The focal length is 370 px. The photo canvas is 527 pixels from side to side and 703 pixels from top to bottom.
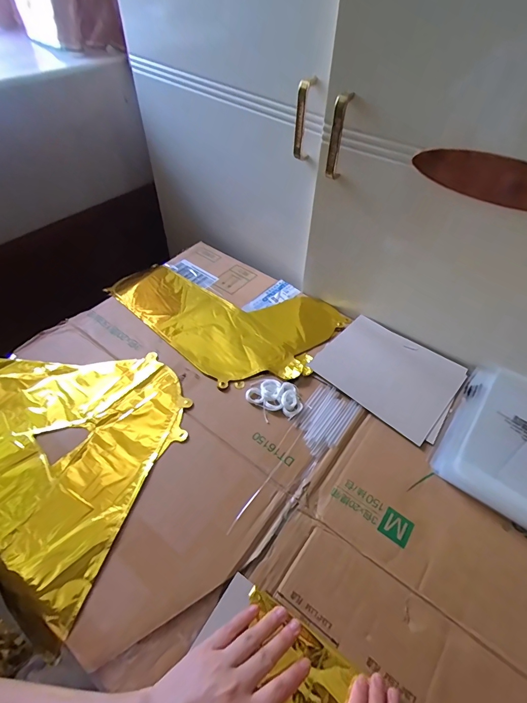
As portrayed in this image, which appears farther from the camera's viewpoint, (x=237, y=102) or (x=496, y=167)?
(x=237, y=102)

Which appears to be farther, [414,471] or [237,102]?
[237,102]

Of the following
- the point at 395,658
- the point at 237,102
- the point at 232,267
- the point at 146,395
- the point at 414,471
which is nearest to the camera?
the point at 395,658

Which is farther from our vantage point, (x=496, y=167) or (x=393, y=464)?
(x=393, y=464)

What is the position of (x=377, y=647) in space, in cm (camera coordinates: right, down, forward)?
(11.2, 29.1, 36.0)

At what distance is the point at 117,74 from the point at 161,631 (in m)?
1.167

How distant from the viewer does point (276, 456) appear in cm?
48.3

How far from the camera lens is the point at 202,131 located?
1.064m

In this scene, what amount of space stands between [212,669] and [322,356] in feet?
1.331

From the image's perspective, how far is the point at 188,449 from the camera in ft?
1.600

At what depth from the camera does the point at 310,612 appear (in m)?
0.377

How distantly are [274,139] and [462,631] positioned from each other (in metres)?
1.321

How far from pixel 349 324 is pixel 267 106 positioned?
0.946 metres

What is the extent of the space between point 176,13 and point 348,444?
1.081 metres

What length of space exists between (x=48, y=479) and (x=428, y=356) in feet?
1.889

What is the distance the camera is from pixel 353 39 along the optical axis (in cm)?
44.5

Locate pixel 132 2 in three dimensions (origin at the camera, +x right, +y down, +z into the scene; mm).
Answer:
(-268, -717, 751)

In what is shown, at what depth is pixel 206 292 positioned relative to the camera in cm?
68.1

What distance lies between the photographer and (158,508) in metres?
0.436

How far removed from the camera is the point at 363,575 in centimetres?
39.8

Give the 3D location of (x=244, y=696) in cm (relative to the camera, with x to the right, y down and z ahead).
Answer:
(-1.6, 29.6, 31.3)

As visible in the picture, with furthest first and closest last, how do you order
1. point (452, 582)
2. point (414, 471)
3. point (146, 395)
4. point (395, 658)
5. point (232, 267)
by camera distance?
point (232, 267), point (146, 395), point (414, 471), point (452, 582), point (395, 658)

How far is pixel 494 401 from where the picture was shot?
527 mm
